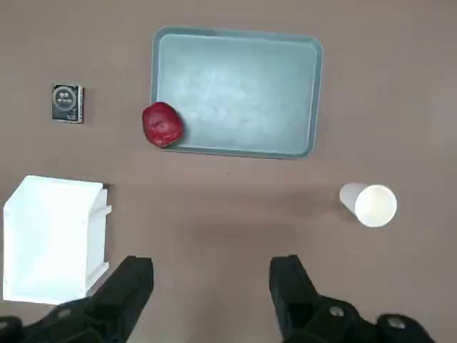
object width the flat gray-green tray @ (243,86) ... 14 inches
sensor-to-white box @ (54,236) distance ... 22 inches
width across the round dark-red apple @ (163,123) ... 3 inches
